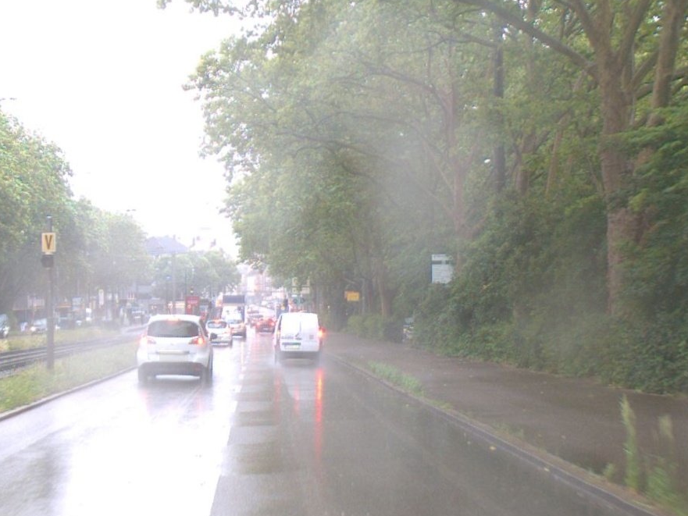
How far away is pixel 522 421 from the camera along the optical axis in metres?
18.5

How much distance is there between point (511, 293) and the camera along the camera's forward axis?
120 ft

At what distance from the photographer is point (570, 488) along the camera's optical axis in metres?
12.0

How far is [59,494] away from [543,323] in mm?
13372

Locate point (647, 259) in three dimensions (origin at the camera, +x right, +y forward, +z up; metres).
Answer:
(6.11, 25.52, -0.04)

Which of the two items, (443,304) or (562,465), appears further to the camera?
(443,304)

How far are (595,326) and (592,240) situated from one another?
3.08 meters

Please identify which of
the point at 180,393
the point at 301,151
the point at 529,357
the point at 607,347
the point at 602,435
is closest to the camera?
the point at 602,435

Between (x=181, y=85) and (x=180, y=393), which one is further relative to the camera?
(x=181, y=85)

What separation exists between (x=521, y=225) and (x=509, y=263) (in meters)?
1.05

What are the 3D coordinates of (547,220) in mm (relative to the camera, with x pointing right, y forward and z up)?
(5421, 33905, 942)

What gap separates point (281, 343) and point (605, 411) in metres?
25.6

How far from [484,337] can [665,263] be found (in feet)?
55.8

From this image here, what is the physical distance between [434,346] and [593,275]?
23706mm

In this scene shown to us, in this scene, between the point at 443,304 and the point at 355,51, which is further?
the point at 443,304

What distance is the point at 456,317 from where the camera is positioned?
46.6 metres

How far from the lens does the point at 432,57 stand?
47.1 m

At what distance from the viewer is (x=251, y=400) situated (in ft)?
78.6

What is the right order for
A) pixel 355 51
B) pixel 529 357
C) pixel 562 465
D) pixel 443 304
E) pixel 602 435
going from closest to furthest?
pixel 562 465 < pixel 602 435 < pixel 529 357 < pixel 355 51 < pixel 443 304

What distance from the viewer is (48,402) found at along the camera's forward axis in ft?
74.9

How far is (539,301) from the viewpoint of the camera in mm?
32522

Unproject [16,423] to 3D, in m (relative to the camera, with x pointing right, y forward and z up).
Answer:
(-4.78, 18.22, -2.30)

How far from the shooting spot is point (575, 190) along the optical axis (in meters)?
34.2
